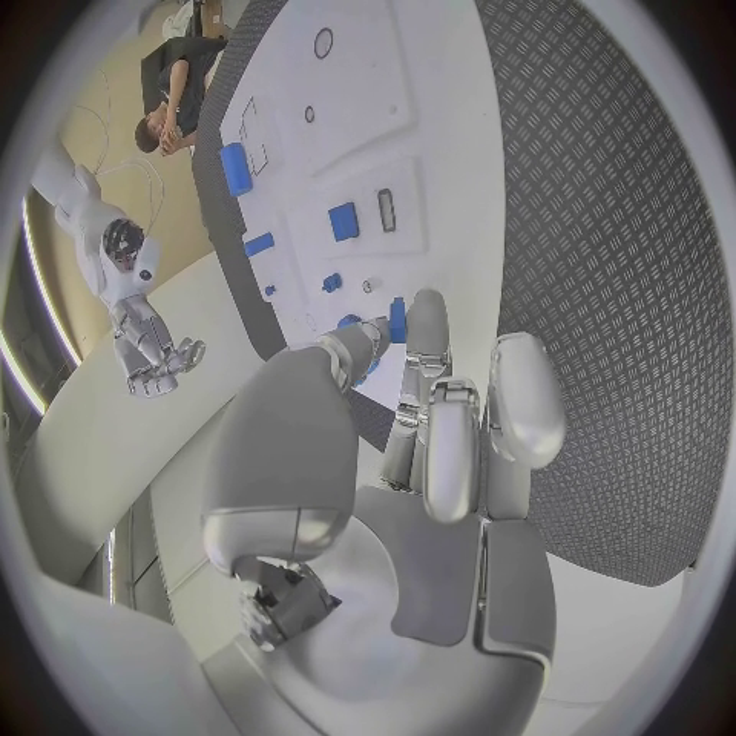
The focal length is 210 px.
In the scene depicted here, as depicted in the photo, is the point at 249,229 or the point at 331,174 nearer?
the point at 331,174

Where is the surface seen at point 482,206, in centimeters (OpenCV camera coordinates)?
(6.5, -7.7, 9.8)

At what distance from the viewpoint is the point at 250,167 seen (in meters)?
0.193

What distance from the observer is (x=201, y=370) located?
98.9 cm

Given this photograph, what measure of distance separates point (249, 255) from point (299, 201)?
85 mm

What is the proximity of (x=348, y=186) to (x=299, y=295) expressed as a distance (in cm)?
15.2

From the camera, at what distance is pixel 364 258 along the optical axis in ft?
0.557

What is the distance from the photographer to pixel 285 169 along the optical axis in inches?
6.73

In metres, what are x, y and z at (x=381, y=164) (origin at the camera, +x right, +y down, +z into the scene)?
(0.006, -0.114, 0.118)

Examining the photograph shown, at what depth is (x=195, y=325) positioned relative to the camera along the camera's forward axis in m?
0.927

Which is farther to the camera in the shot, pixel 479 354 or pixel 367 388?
pixel 367 388

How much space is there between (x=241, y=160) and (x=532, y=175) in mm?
314

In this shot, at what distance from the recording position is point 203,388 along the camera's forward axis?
1016 mm

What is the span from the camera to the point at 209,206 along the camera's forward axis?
38.3cm

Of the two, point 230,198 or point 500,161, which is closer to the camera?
point 500,161

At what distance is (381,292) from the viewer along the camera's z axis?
7.00 inches

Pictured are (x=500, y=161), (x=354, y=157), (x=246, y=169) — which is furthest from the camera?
(x=246, y=169)

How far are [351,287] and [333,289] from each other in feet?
0.069

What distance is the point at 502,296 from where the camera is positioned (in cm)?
12.2

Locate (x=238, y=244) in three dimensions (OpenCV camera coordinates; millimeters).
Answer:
(-279, -211, 355)

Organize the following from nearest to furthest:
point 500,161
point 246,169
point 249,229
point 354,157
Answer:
1. point 500,161
2. point 354,157
3. point 246,169
4. point 249,229

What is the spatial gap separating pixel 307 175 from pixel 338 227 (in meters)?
0.072

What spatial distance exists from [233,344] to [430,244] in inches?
53.26
